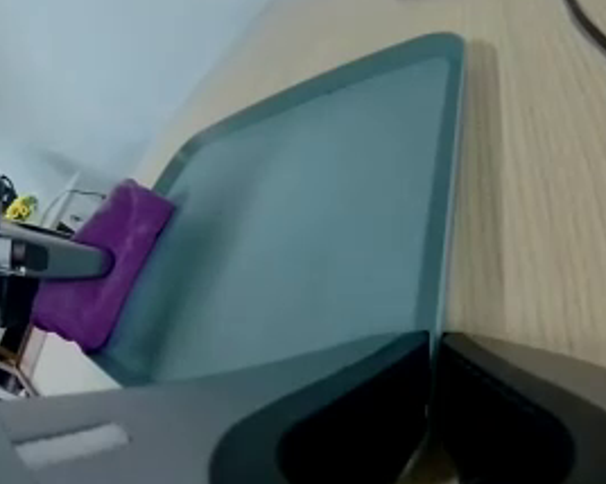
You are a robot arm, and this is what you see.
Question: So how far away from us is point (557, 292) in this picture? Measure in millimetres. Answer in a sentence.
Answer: Point (557, 292) is at a depth of 84mm.

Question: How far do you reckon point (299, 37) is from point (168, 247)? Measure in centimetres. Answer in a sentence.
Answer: In the real scene, point (299, 37) and point (168, 247) are separated by 29.0cm, point to point.

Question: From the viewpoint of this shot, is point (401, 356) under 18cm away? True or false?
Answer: true

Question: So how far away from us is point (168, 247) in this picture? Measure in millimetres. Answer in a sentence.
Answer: Point (168, 247) is at a depth of 282mm.

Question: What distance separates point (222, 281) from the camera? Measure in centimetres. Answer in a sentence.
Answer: Point (222, 281) appears at a camera distance of 20.5cm.

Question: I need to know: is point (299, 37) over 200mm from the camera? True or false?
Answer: true

